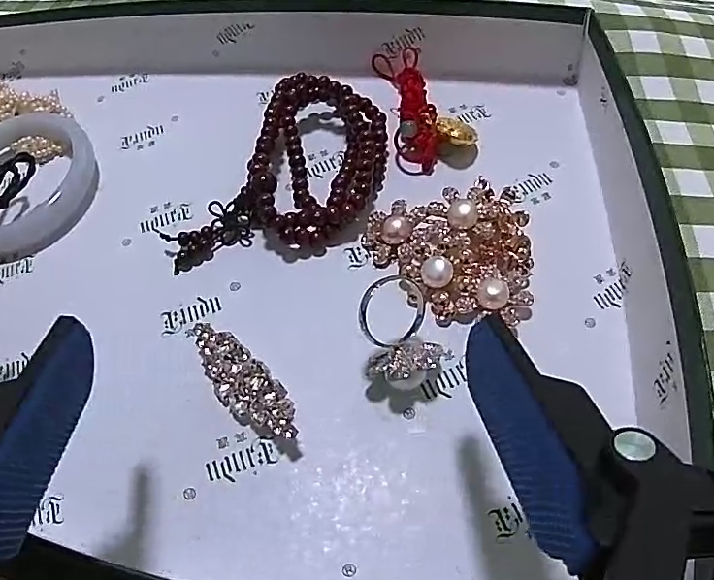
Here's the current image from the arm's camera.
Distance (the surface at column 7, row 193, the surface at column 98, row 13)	10.0 centimetres
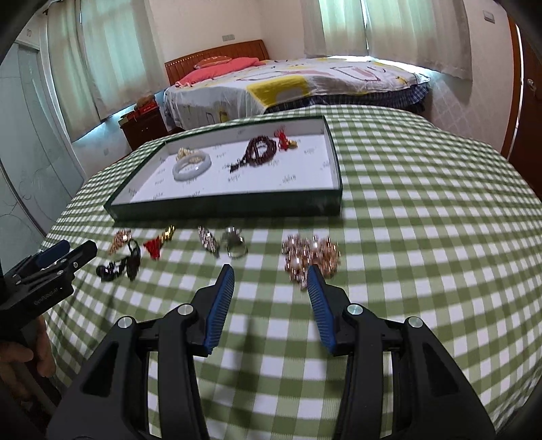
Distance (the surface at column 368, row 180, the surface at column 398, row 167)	6.2 centimetres
